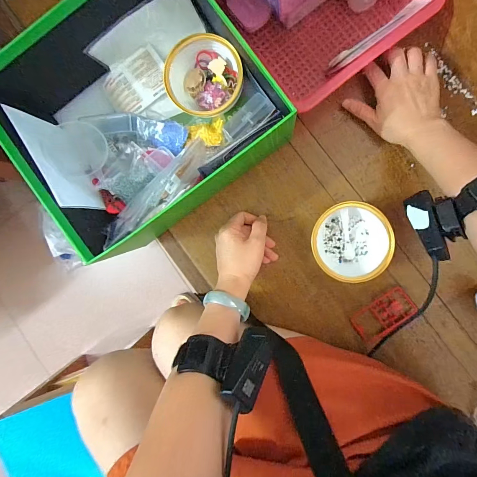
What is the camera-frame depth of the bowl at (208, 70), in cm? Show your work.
Edges: (203, 32), (203, 117)
True size parallel to the image plane ≈ 11.0 cm
Size in pixels = 117 − 32 = 85 px
Focal length ≈ 300 px
Depth = focal length × true size / size in pixels = 300 × 11.0 / 85 = 38.8 cm
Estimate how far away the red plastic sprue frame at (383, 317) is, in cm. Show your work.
Edges: (357, 334), (408, 295)
True size parallel to the image plane ≈ 9.0 cm
Size in pixels = √((408 − 357)² + (334 − 295)²) = 64 px
Depth = focal length × true size / size in pixels = 300 × 9.0 / 64 = 42.2 cm
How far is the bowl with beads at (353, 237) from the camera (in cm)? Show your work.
Edges: (311, 242), (395, 242)
True size parallel to the image plane ≈ 11.2 cm
Size in pixels = 395 − 311 = 84 px
Depth = focal length × true size / size in pixels = 300 × 11.2 / 84 = 40.0 cm
